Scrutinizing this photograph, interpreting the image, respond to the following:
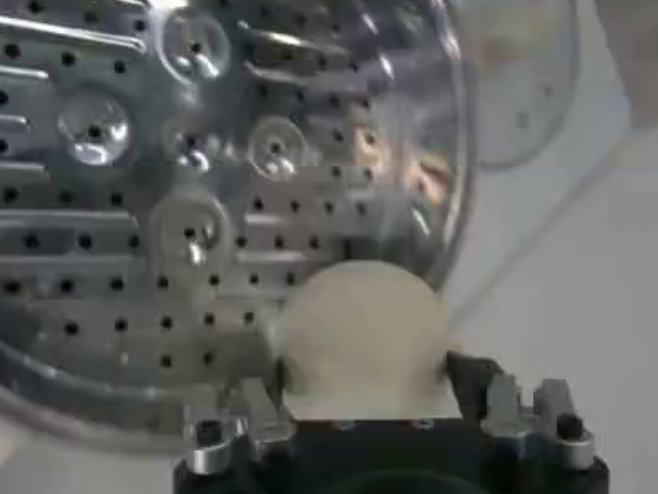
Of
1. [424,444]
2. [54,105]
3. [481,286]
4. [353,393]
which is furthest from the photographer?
[481,286]

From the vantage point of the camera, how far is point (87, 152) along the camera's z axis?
281mm

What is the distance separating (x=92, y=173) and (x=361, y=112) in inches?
6.50

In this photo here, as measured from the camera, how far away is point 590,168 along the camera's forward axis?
27.60 inches

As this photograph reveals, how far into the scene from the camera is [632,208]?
60.9cm

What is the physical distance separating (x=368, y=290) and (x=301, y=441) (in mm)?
86

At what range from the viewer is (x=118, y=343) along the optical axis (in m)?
0.30

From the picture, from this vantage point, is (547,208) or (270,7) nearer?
(270,7)

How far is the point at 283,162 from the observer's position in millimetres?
332

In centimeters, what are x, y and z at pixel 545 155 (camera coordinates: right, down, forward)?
(26.6, -11.2, 65.6)

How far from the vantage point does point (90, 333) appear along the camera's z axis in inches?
11.44

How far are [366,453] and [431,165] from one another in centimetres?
23.9

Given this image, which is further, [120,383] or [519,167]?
[519,167]

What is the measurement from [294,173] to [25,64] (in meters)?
0.15

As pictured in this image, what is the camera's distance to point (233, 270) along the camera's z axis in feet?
1.06

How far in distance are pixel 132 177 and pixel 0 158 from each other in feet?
0.20

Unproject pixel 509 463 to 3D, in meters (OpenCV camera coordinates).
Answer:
(0.042, 0.050, 0.125)

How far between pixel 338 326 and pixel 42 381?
0.15 metres

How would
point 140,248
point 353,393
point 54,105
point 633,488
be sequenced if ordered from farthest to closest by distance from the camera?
point 633,488 → point 140,248 → point 54,105 → point 353,393

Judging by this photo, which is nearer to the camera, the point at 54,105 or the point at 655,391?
the point at 54,105

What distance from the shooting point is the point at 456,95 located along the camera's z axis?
0.31 metres

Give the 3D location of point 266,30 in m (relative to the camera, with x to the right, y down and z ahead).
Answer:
(-0.037, -0.128, 0.321)

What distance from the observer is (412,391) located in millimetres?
193
